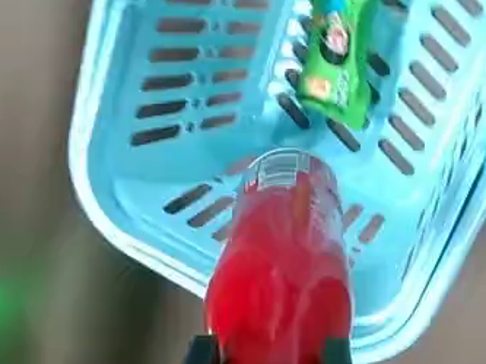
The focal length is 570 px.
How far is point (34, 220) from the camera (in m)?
0.629
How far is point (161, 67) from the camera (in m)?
0.360
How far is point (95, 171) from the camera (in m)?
0.345
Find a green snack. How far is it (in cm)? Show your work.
Pixel: (333, 85)
Edge pixels: (310, 33), (370, 41)
Size in pixels = sqrt((370 - 310)^2 + (41 - 33)^2) = 61 px
Physical size: about 4.4 cm
Distance = focal length * physical size / size in pixels = 570 * 4.4 / 61 = 41.1 cm
